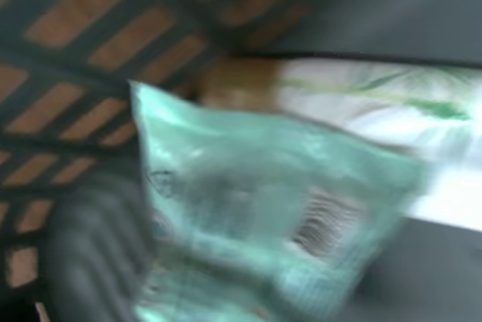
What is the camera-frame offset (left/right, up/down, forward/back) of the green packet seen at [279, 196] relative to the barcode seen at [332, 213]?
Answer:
17 mm to the left, 6 mm up, 1 mm forward
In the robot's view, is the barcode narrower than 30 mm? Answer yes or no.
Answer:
yes
